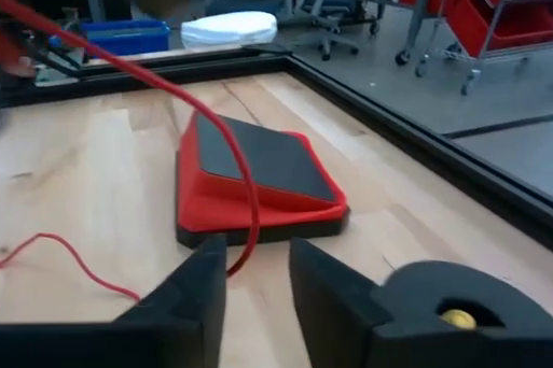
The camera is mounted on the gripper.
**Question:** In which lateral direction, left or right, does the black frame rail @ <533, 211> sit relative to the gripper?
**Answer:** right

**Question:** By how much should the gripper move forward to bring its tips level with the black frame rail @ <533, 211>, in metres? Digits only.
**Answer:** 0.102

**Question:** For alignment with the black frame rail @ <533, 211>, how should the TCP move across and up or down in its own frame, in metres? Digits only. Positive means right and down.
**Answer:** [0.181, 0.032]

